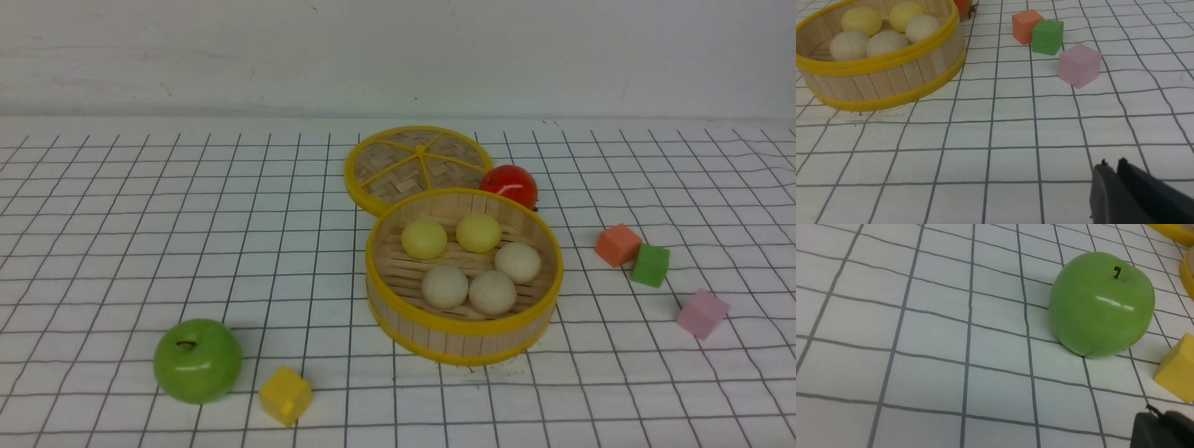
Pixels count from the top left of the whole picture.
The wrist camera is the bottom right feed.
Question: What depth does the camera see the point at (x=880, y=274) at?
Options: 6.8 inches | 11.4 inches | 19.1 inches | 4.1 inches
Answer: 11.4 inches

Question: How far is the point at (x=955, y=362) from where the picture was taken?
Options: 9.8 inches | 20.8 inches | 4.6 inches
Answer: 9.8 inches

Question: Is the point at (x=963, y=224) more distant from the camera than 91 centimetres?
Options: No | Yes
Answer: No

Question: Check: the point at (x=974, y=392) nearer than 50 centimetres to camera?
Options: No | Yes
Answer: Yes

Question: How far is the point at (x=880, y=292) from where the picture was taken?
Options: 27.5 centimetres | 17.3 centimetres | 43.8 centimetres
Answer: 27.5 centimetres

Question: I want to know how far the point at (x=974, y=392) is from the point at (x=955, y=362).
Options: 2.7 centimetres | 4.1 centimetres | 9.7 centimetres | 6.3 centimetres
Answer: 2.7 centimetres

